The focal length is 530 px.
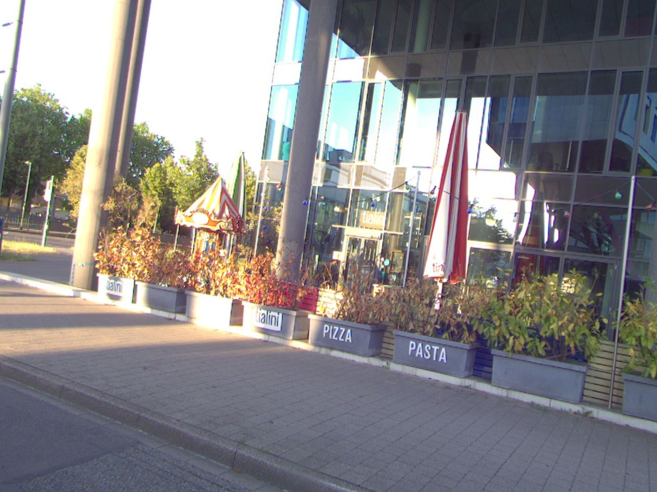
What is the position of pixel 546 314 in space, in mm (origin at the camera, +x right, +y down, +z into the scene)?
(2527, 762, 6077)

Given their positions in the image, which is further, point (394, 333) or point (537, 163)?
point (537, 163)

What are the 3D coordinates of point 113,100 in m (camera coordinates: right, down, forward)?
(-4.65, -3.04, 11.68)

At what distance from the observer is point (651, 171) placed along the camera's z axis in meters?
13.0

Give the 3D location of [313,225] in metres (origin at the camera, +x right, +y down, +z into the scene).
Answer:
(-0.49, -0.68, 18.14)

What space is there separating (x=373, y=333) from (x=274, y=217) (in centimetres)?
677

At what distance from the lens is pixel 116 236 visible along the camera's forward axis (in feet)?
39.4

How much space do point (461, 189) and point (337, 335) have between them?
4758 mm

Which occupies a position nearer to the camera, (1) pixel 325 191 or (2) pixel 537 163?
(2) pixel 537 163

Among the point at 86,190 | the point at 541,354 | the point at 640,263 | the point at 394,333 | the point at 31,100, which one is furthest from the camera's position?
the point at 31,100

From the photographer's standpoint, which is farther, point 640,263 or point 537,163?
point 537,163

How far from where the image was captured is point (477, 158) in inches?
601

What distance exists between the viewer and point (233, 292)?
823cm

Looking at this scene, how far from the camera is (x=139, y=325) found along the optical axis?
8133 mm

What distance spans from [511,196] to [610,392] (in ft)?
31.2

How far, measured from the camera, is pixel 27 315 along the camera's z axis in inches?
310

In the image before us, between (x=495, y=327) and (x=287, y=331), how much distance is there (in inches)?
120

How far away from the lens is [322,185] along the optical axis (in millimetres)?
18007

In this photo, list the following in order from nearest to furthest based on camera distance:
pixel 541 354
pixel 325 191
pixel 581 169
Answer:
pixel 541 354, pixel 581 169, pixel 325 191

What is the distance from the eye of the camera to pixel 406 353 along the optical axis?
678 cm

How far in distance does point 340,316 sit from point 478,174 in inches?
360

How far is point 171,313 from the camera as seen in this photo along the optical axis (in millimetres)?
9027

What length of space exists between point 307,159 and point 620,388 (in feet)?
25.9
